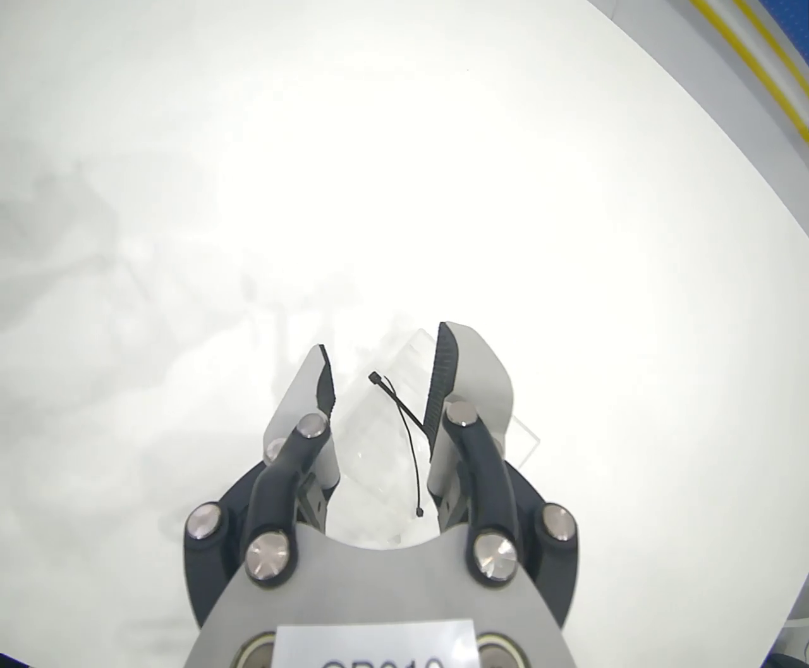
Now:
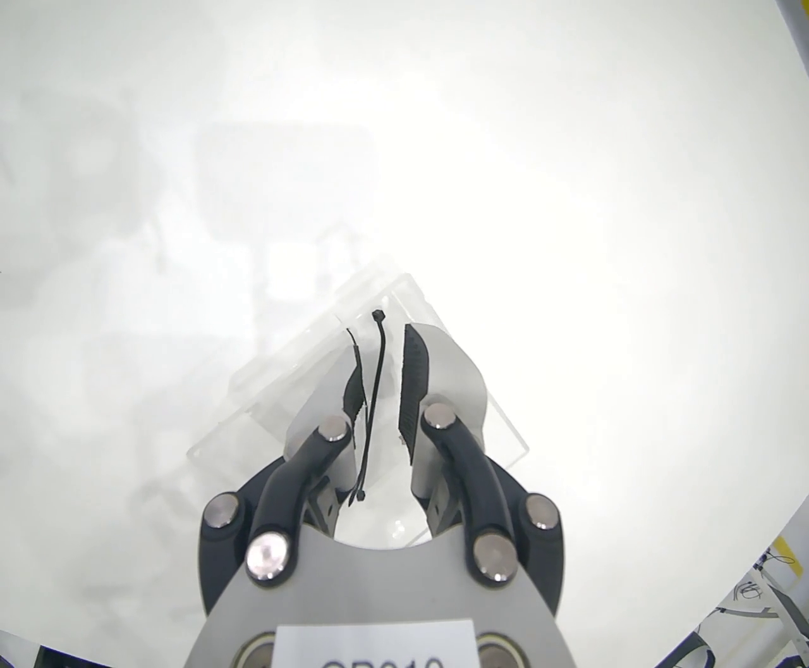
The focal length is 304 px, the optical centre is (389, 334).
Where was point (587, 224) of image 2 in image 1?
[549, 264]
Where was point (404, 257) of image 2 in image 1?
[419, 311]
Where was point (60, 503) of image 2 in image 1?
[166, 551]
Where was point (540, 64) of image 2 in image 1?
[488, 166]
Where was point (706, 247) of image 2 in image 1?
[652, 261]
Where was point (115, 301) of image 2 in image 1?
[220, 371]
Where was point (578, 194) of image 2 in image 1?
[536, 244]
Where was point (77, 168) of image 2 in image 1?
[192, 283]
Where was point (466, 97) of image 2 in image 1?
[442, 198]
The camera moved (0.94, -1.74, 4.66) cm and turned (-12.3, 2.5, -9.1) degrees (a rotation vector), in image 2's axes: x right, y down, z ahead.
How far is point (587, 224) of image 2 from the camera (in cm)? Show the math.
Same point in image 1: (549, 264)
Lens distortion: too large to triangulate
Estimated depth: about 15.3 cm
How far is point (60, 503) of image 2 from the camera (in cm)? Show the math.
Same point in image 1: (166, 551)
Lens distortion: too large to triangulate
Estimated depth: about 13.8 cm
